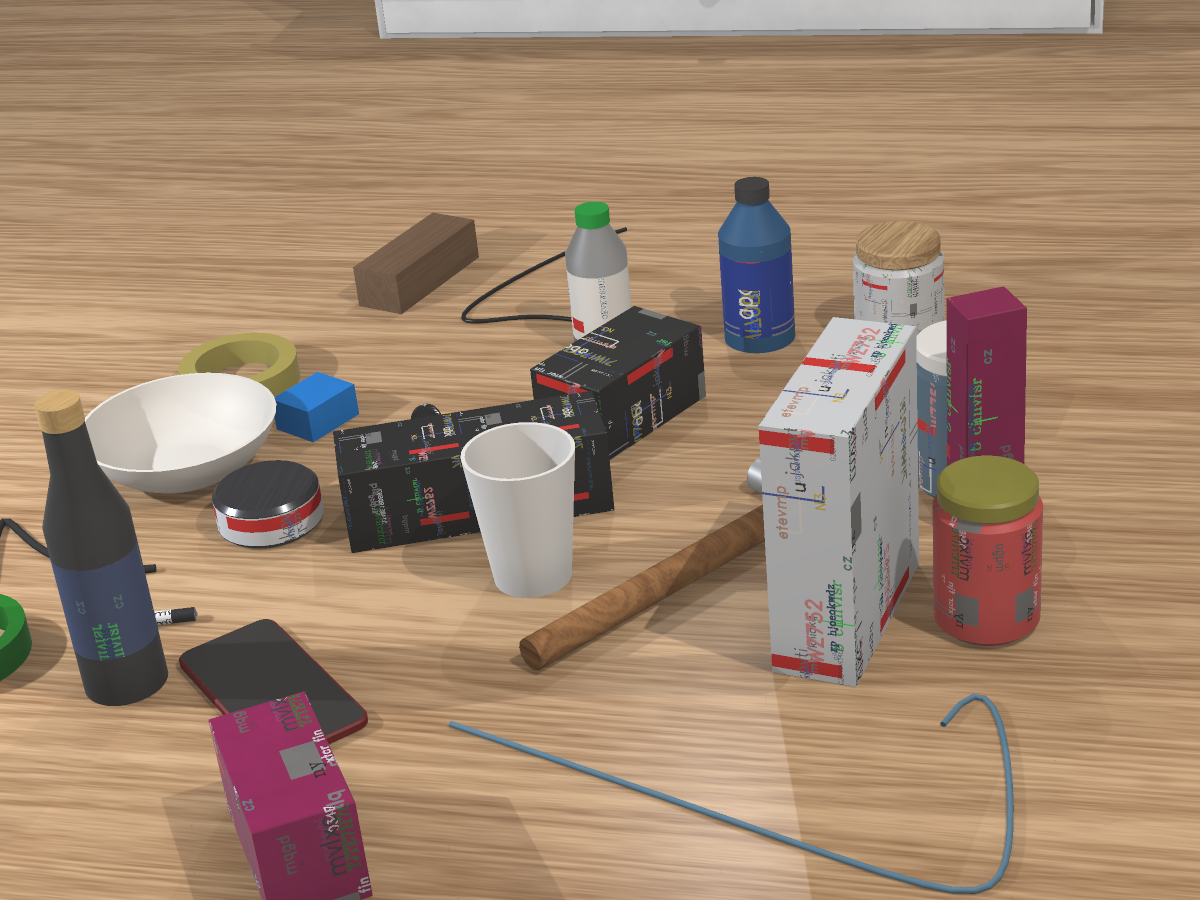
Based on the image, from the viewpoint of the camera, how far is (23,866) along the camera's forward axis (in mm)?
1341

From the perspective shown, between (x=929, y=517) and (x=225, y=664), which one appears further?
(x=929, y=517)

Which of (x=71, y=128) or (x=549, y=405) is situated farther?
(x=71, y=128)

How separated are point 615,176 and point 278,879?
113.8 cm

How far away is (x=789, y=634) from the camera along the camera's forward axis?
1426 mm

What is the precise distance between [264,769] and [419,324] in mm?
750

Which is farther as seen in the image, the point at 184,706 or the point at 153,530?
the point at 153,530

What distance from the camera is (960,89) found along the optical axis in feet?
7.74

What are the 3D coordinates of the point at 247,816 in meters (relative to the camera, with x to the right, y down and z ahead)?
(-0.210, 0.218, 1.246)

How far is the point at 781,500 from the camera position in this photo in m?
1.37

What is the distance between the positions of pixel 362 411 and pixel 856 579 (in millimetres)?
590

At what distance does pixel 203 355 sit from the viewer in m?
1.90

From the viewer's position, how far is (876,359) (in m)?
1.41

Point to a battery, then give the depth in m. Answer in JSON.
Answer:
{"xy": [176, 616], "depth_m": 1.560}

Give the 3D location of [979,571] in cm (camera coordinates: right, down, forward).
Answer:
(25.7, 8.2, 141.7)

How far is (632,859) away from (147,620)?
1.320 ft

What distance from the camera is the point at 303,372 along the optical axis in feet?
6.24

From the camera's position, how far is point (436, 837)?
1.33m
